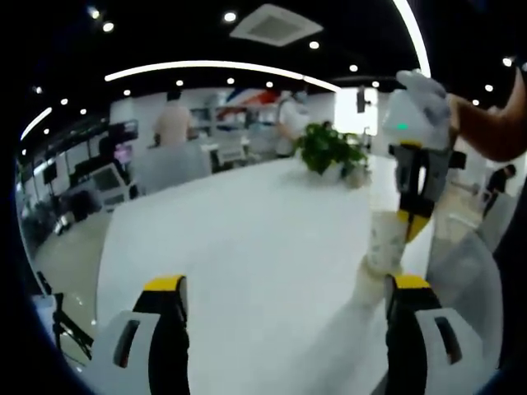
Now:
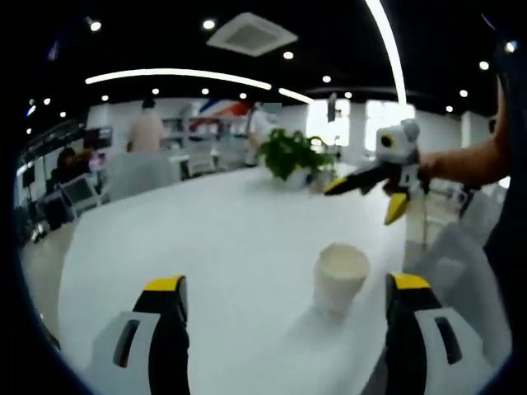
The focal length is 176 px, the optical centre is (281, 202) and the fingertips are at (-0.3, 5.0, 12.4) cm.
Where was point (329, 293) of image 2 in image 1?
[362, 290]
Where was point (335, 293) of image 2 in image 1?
[368, 289]
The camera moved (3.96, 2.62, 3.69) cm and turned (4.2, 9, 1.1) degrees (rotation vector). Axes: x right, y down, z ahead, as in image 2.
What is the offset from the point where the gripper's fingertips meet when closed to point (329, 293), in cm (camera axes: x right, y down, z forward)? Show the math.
Match in image 1: (362, 290)
Lens distortion: too large to triangulate
Depth by eye ≈ 19.8 cm
Right of the camera ≈ 6.2 cm
Down from the camera ≈ 11.7 cm
Offset = (right, down, depth) − fingertips = (6.2, 11.7, 19.8) − (-0.3, 5.0, 12.4) = (6.5, 6.7, 7.4) cm
Between the fingers? no
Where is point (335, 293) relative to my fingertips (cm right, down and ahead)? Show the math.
Match in image 1: (368, 289)
Lens distortion: too large to triangulate
Depth by eye ≈ 19.3 cm
Right of the camera ≈ 6.8 cm
Down from the camera ≈ 11.4 cm
Offset = (right, down, depth) − fingertips = (6.8, 11.4, 19.3) − (-0.3, 5.0, 12.4) = (7.1, 6.4, 6.9) cm
Between the fingers? no
